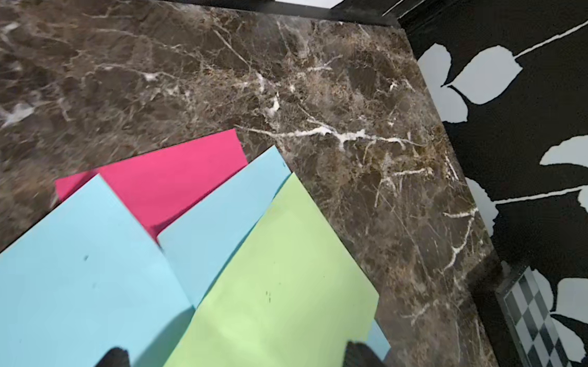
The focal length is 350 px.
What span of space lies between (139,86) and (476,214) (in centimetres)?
54.4

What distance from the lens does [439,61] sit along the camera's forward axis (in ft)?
2.26

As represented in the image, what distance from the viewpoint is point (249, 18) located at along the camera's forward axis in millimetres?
353

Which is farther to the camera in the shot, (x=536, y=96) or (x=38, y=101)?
(x=536, y=96)

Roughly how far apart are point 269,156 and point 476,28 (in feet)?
1.67

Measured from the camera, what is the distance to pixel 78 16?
0.734 feet

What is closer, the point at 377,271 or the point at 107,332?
the point at 107,332

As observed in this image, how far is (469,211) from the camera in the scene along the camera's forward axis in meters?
0.59

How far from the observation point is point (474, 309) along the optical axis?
0.51 metres

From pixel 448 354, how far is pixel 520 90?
0.42m

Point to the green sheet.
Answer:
(267, 302)

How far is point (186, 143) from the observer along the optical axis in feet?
0.86

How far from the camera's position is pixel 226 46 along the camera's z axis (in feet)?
1.05

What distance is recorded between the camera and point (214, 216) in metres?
0.26

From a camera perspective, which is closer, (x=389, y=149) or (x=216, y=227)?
(x=216, y=227)

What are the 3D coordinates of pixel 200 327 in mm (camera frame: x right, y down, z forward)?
(-64, 90, 234)

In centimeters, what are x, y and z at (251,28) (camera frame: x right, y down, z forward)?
(-4.6, -15.0, 35.2)

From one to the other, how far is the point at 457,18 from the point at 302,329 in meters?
0.59
